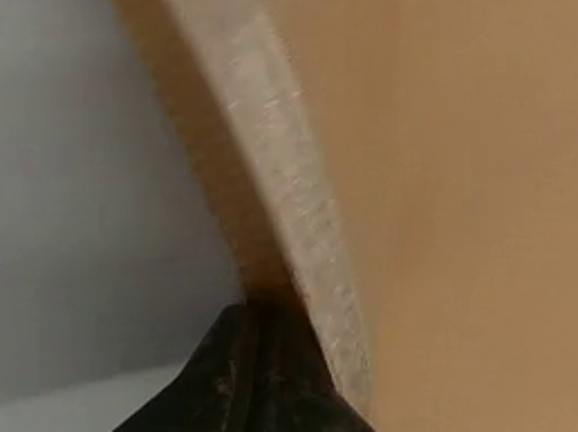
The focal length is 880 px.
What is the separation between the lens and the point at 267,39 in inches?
4.57

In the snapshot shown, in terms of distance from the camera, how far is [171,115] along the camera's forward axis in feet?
0.416

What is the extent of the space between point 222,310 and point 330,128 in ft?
0.115

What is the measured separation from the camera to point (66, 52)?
0.394 feet

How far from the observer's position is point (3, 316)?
136 millimetres

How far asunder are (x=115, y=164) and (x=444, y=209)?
2.06 inches

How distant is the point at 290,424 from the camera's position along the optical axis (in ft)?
0.302

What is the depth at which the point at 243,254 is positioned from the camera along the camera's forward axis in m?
0.139

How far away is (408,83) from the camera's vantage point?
0.421 ft

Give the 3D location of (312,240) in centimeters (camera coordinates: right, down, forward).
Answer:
(0.4, 0.4, 13.1)

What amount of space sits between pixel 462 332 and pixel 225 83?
0.067 meters

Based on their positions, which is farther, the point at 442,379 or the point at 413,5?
the point at 442,379

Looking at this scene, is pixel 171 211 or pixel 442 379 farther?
pixel 442 379

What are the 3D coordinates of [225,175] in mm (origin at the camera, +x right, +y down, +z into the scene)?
(-9, -6, 129)

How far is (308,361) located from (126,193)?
0.039 metres

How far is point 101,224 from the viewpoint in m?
0.134

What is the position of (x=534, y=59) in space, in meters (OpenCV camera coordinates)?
(0.037, -0.024, 0.133)

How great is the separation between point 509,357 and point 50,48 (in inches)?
3.84

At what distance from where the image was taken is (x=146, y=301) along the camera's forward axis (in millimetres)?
143

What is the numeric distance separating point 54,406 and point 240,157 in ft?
0.185

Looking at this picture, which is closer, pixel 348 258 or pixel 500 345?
pixel 348 258
